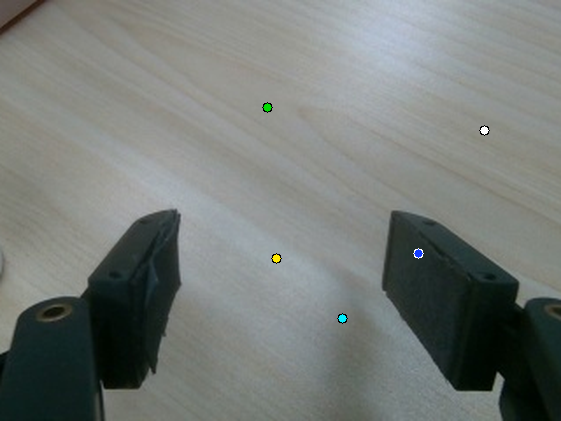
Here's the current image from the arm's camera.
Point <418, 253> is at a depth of 8.7 cm.
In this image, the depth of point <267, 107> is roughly 15.8 cm.
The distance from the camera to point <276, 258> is 13.0 cm.
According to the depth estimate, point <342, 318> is 12.3 cm from the camera.
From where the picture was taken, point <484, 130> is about 16.5 cm away.
